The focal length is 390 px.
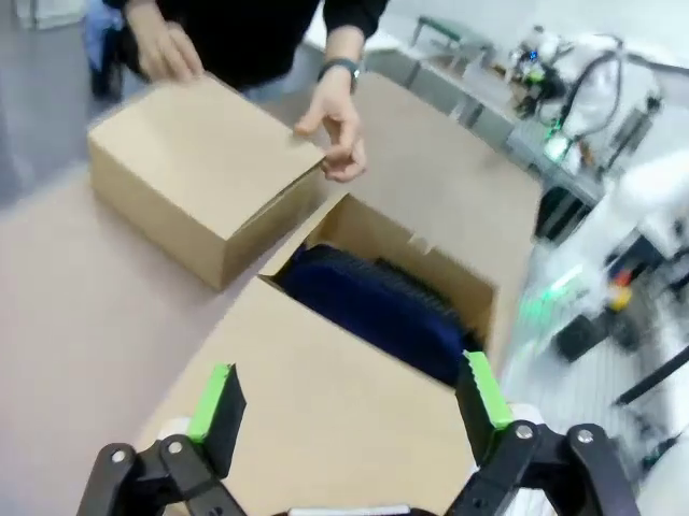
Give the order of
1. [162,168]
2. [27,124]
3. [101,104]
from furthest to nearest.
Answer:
[101,104] → [27,124] → [162,168]

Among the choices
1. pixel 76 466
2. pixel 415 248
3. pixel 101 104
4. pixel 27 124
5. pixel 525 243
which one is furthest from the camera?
pixel 101 104

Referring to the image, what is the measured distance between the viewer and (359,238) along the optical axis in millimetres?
508

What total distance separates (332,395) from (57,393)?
0.254 meters

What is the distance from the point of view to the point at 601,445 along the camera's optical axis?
0.255 feet

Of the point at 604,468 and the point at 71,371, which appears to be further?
the point at 71,371

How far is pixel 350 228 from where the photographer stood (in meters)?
0.504

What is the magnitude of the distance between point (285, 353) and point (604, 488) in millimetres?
264

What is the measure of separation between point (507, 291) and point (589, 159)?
71.46 inches

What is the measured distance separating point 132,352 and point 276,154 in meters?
0.279

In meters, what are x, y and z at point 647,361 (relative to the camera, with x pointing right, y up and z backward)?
(0.828, -0.268, -0.813)

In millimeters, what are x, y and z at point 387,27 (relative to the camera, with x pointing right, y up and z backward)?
(240, 1328, -1908)

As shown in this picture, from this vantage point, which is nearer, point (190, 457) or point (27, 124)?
point (190, 457)

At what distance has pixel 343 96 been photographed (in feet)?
1.588

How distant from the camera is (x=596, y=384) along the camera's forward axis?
28.46 inches

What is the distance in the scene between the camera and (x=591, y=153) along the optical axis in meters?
1.994

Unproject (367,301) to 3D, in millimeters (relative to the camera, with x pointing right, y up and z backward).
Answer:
(22, -36, -373)

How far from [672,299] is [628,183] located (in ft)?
1.922

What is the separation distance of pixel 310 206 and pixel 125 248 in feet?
0.861

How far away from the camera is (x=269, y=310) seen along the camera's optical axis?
1.059 ft

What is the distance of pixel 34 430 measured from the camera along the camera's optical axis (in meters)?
0.244

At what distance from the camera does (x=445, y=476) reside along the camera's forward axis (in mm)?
278

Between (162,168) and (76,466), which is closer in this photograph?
(76,466)
